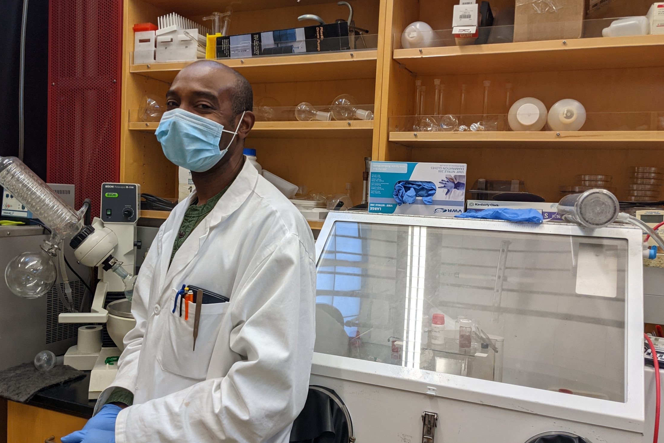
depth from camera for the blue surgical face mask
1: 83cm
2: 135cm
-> 2
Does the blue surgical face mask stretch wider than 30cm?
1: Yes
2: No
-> 2
